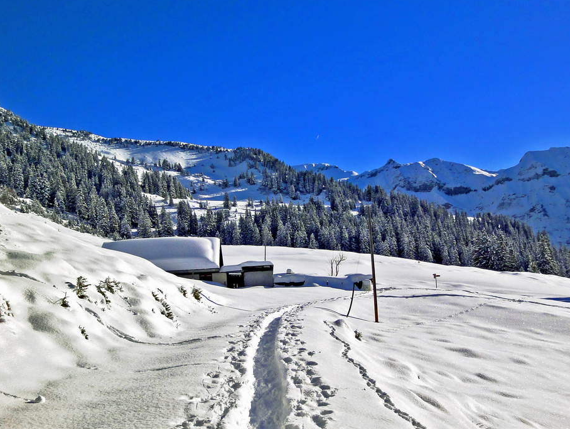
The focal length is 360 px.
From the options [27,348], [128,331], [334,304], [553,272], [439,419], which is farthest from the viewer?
[553,272]

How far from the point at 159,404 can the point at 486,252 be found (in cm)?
8308

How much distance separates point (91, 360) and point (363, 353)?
6.92 metres

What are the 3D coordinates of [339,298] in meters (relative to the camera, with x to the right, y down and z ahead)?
(5.47, 8.12, 33.95)

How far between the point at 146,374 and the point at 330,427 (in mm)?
4134

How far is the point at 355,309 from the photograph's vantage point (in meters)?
23.4

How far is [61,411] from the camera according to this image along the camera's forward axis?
5.23 metres

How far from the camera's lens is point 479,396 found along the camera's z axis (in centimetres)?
738

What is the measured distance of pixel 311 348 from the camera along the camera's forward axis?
968 cm

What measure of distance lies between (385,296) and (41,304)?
28980 millimetres

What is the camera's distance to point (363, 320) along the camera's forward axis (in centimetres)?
1849

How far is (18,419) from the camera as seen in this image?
481 cm

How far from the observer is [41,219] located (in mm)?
17759

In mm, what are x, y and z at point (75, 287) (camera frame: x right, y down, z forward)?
(-5614, 1999, 10031)

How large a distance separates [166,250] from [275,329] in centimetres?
3159

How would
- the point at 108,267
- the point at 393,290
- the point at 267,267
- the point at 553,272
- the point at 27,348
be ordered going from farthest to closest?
the point at 553,272
the point at 267,267
the point at 393,290
the point at 108,267
the point at 27,348

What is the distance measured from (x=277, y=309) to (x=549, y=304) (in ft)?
59.2

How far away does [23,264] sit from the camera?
31.8 ft

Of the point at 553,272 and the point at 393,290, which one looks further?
the point at 553,272

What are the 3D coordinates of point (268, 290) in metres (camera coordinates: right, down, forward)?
(-1.64, 8.67, 40.34)

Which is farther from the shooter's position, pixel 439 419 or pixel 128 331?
pixel 128 331

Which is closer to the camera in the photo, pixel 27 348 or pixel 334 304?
pixel 27 348

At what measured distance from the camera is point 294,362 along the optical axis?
8.22 metres
